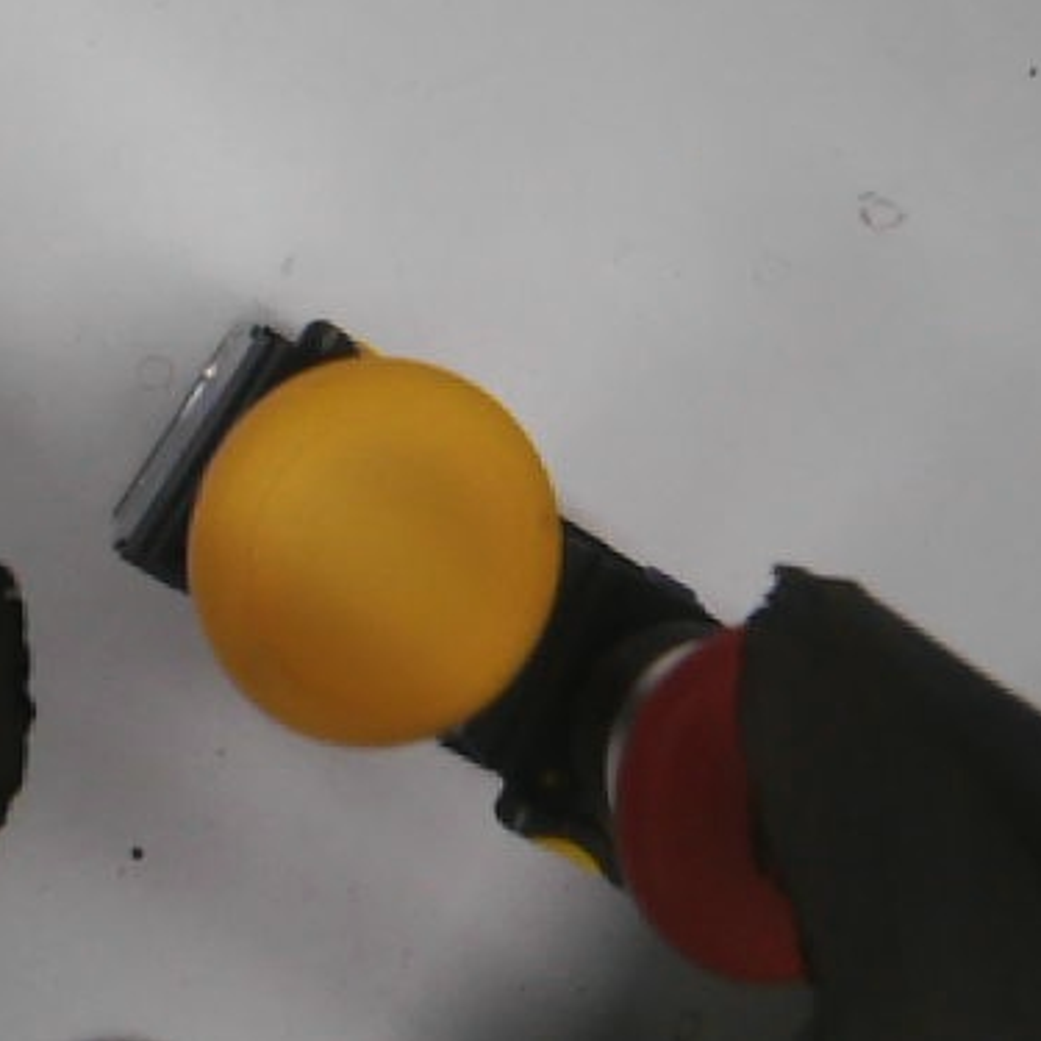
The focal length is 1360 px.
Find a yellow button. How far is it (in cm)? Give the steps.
Location: (376, 537)
Edge pixels: (327, 739), (421, 365)
Apparent size = √((421 − 327)² + (739 − 365)²) = 386 px
Real size ≈ 3.8 cm
Depth = focal length × real size / apparent size = 1360 × 3.8 / 386 = 13.4 cm
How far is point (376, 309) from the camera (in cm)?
21.3
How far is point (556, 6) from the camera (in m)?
0.222
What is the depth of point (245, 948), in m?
0.207
